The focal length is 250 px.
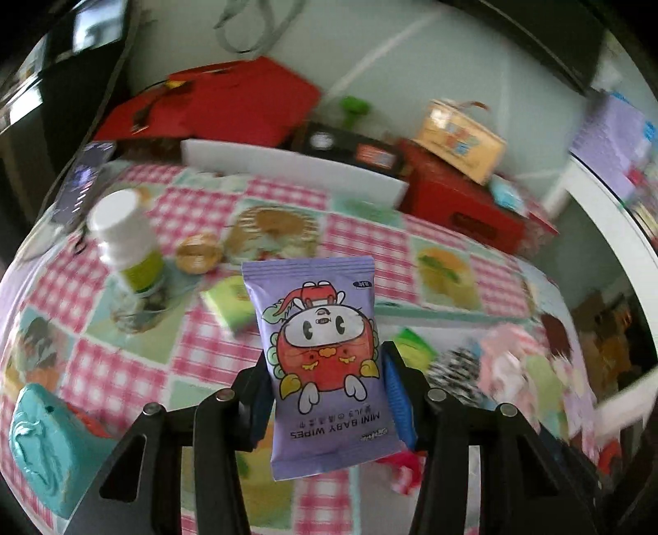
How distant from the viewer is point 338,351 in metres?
0.10

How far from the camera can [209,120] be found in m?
0.34

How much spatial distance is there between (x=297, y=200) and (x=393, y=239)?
15.0 centimetres

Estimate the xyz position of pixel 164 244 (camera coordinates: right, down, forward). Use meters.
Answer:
(-0.196, -0.046, 0.256)

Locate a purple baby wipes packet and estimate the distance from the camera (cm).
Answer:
[317, 329], 10.6 cm

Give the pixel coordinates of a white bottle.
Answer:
(123,247)

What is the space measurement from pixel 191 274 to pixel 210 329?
0.07 m

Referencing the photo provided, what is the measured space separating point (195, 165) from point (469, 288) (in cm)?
51.7

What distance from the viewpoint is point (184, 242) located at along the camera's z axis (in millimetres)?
247

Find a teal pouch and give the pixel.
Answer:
(45, 445)

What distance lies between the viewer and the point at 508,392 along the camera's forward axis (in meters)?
0.13

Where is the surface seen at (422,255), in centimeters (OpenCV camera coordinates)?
(13.8, -4.0, 34.8)

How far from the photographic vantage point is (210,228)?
285mm

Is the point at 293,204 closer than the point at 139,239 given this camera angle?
No

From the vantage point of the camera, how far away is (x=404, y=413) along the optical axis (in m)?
0.08

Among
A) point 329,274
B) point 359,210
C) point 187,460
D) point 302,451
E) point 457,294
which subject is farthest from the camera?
point 359,210

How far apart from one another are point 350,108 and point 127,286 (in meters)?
0.60

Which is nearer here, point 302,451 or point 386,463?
point 302,451

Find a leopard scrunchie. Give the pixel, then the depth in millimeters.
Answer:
[457, 366], 199 millimeters

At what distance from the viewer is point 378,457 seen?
0.327ft

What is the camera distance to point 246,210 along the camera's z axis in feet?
1.03
